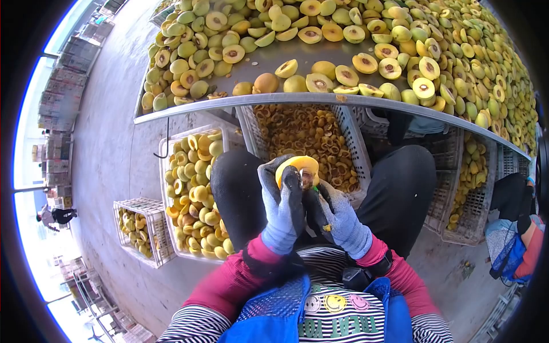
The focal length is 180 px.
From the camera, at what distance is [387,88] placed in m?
0.312

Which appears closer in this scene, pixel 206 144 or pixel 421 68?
pixel 421 68

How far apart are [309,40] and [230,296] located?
0.602 metres

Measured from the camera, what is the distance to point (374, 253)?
0.780ft

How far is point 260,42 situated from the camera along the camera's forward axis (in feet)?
1.187

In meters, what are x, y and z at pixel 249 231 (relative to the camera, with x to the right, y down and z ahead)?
(-0.068, 0.116, 0.350)

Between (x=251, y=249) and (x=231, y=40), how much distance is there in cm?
52.0

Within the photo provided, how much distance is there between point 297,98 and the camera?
1.086 ft

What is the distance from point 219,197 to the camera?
35.8 cm

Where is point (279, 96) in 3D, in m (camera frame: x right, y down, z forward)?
(-0.006, -0.166, 0.339)

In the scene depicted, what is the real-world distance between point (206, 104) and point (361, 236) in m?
0.427

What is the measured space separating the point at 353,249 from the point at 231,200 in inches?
9.79

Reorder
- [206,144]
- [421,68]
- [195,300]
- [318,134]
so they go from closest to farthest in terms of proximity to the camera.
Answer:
1. [195,300]
2. [421,68]
3. [206,144]
4. [318,134]

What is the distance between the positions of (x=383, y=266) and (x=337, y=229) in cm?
12.0

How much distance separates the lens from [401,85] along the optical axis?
356 mm

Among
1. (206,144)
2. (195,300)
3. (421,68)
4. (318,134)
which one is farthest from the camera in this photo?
(318,134)

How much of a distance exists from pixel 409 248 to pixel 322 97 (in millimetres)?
382

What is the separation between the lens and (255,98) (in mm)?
350

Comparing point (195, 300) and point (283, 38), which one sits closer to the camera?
point (195, 300)

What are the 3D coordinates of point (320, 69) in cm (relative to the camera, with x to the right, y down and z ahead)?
(8.6, -24.7, 34.3)

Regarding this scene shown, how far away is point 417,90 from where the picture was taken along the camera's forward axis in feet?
0.924

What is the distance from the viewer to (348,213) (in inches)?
9.48

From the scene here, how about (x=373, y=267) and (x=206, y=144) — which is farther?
(x=206, y=144)
